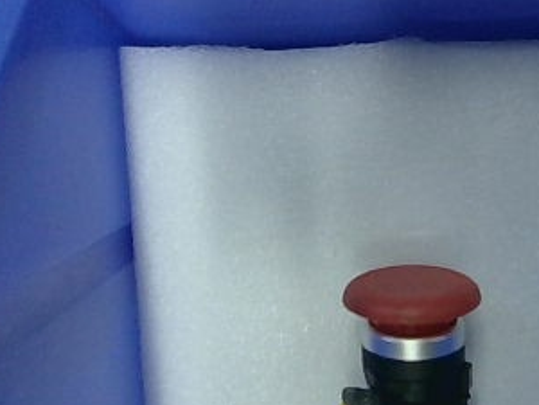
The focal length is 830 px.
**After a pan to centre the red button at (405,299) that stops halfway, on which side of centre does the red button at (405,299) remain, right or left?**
Right.

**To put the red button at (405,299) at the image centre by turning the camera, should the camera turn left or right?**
Right.

